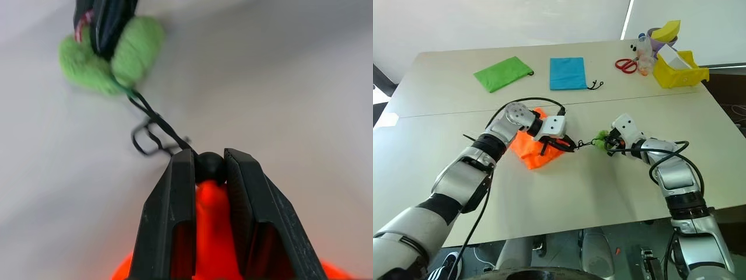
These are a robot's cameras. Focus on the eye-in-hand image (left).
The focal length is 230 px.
- how much further is the spot at pixel (152,58) than the spot at pixel (221,183) from the cam
[millimetres] Tell me briefly.
- Around 60mm, I think.
- Along the viewing direction, how far away is the spot at pixel (103,41)? [millimetres] Answer in a sentence.
- It's about 149mm away.
- Compare the spot at pixel (158,68) with the spot at pixel (246,180): which one is closer to the camera? Answer in a sentence.
- The spot at pixel (246,180) is closest.
